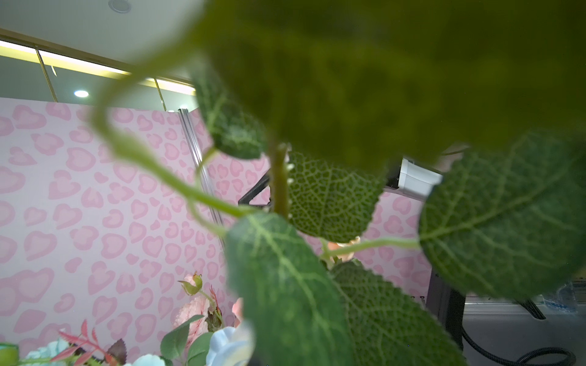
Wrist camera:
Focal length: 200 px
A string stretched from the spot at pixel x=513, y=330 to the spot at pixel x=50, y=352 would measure 88.5 cm.
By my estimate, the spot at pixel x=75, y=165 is 60.5 cm from the camera.
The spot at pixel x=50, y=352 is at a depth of 14.9 cm.
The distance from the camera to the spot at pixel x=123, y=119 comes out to 74.5 cm.
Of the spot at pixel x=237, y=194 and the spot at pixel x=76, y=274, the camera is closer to the spot at pixel x=76, y=274.
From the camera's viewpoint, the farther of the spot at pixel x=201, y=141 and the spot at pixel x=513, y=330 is the spot at pixel x=201, y=141.
